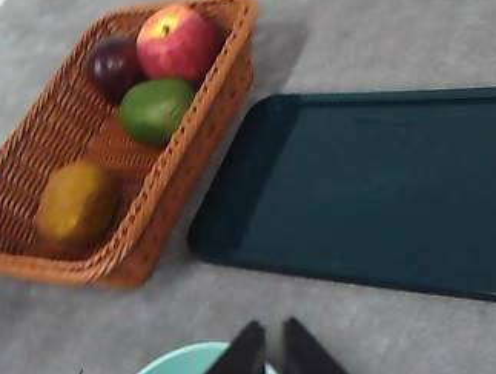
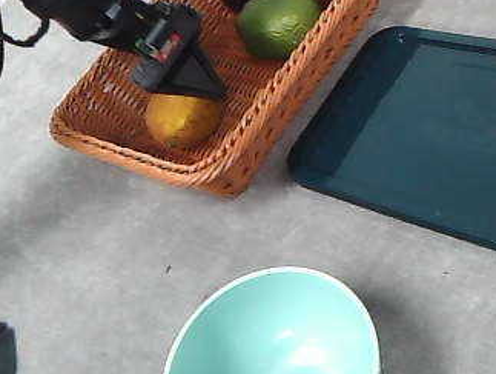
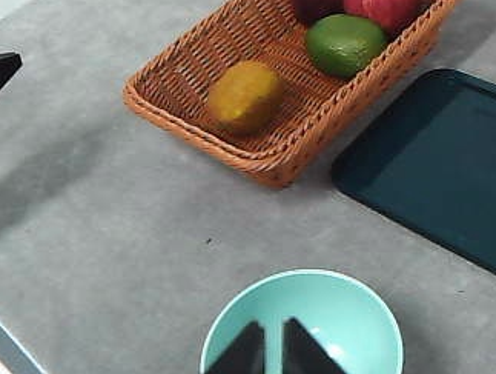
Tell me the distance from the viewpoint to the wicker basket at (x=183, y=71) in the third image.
approx. 639 mm
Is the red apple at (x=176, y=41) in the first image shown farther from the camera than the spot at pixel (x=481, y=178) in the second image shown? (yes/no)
yes
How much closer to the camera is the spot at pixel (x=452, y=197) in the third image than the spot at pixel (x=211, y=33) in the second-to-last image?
119 mm
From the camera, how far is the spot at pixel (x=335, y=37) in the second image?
approx. 540 mm
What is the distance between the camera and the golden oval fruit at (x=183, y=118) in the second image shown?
approx. 533 mm
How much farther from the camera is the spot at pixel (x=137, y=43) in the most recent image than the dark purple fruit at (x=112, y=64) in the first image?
156 mm
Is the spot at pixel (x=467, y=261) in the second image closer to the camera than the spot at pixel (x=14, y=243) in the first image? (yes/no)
yes
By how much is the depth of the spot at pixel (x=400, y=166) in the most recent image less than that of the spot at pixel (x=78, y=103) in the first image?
88 mm
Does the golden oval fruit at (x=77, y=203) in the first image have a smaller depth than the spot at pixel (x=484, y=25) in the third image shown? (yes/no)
yes
